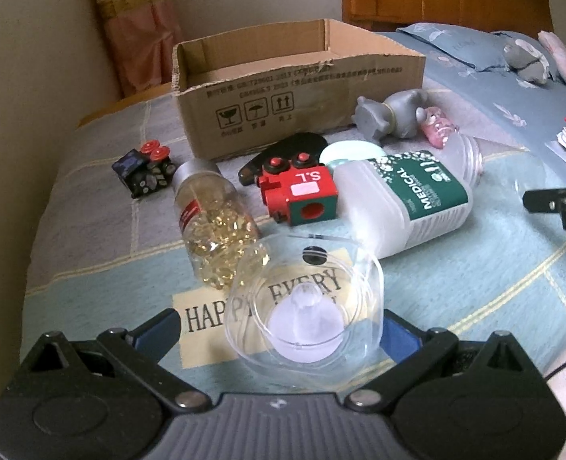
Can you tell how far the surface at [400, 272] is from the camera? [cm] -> Around 18.1 centimetres
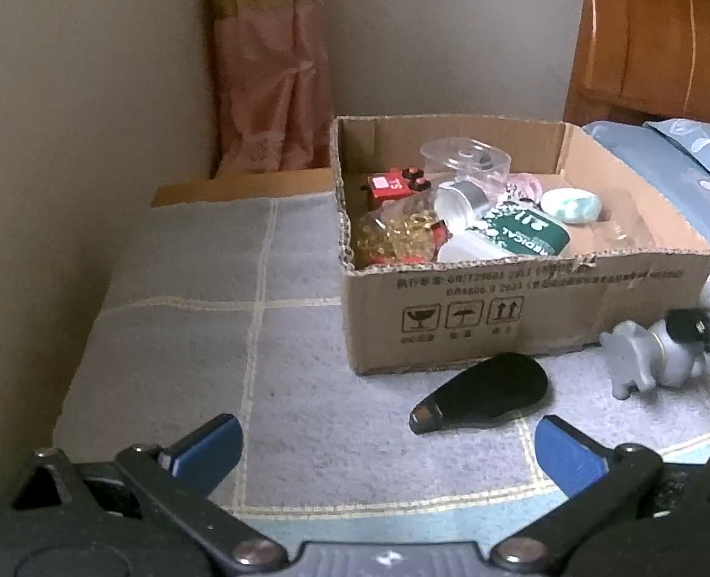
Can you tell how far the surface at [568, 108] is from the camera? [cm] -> Around 109.2 centimetres
